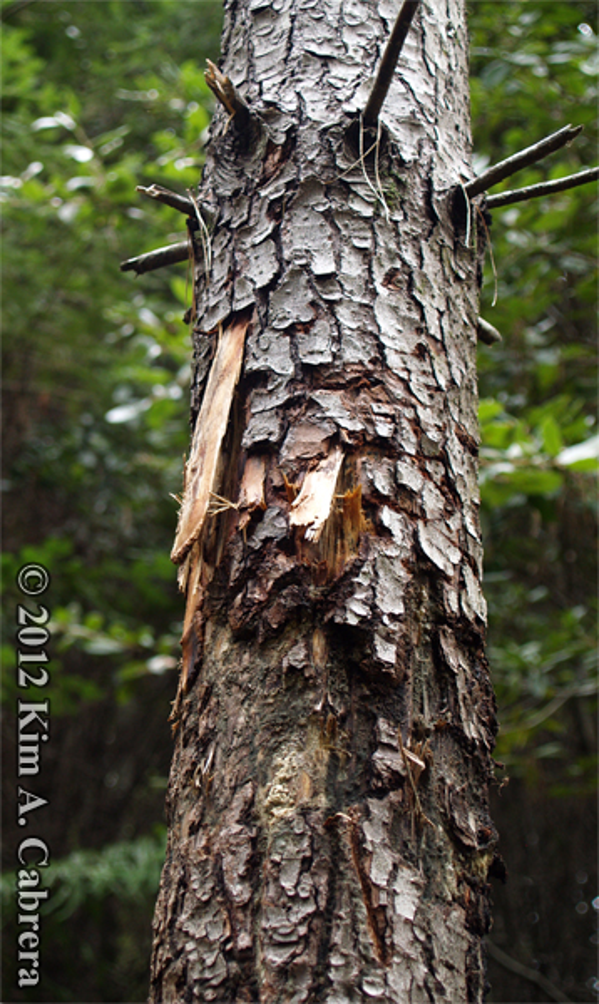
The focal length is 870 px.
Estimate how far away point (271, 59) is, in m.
0.812
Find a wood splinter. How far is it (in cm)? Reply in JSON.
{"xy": [209, 437], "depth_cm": 75.5}
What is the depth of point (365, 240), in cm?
75.2
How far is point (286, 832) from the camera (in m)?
0.626
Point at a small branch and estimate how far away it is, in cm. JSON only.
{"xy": [521, 159], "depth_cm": 76.2}
